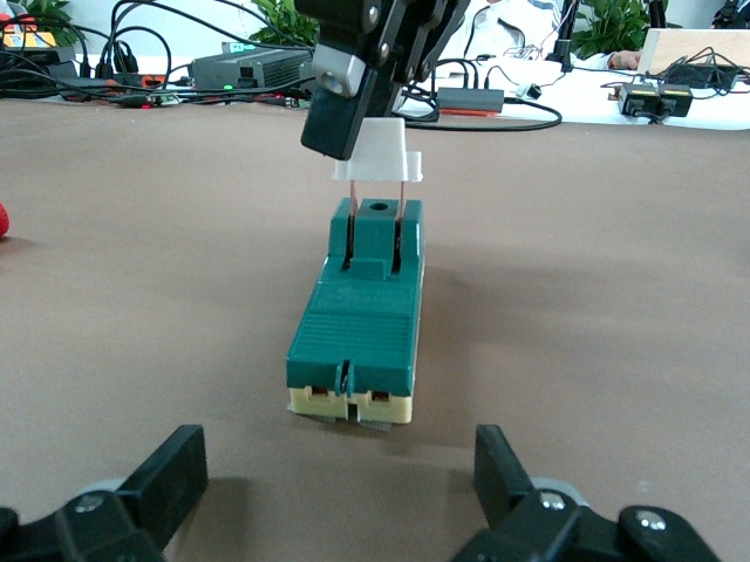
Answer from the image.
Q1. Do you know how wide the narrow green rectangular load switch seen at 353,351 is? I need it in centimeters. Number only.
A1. 4.4

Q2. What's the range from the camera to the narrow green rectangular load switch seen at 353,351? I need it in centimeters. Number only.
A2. 15.8

